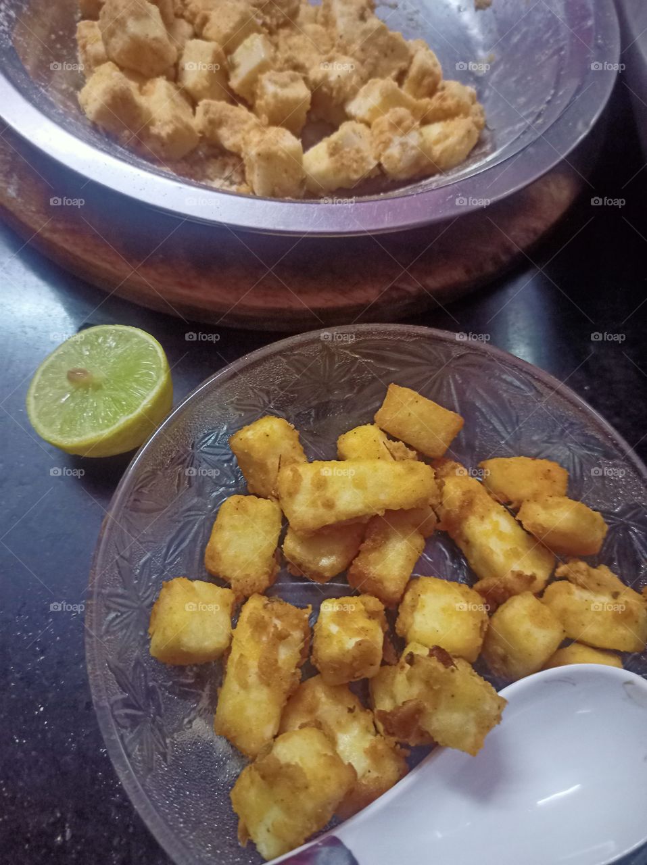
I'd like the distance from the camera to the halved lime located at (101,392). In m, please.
0.249
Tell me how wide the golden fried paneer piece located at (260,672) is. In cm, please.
1.8
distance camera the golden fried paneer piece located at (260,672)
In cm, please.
20.5
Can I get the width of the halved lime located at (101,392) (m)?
0.043
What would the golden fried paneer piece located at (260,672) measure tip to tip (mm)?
37
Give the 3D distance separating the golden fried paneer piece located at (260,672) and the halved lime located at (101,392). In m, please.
0.095
